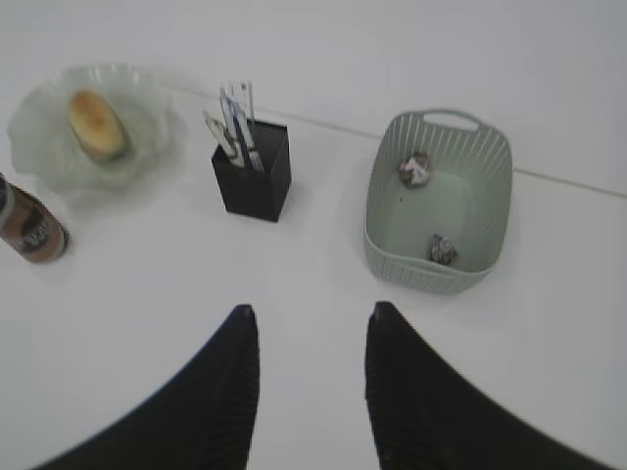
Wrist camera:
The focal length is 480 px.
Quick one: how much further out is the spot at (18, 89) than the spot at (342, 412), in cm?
24.4 cm.
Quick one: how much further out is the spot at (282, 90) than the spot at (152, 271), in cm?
14.8 cm.
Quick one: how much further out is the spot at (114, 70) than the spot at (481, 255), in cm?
14.2 cm.
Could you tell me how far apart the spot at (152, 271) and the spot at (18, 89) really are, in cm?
40.6 cm.
